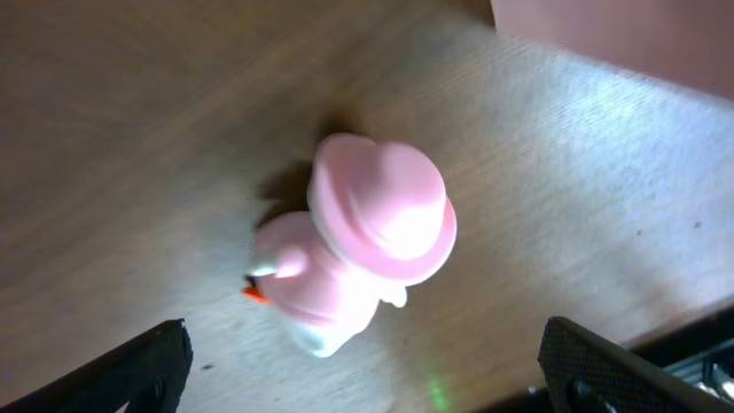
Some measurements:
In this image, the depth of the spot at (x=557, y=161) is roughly 19 cm.
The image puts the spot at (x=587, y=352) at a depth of 8 cm.
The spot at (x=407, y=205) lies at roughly 13 cm from the camera.
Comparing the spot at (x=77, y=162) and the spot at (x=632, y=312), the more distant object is the spot at (x=632, y=312).
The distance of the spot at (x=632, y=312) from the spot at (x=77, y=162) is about 37 cm.
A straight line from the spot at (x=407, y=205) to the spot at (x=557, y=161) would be 11 cm long.
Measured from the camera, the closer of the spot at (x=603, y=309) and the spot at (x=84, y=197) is the spot at (x=84, y=197).
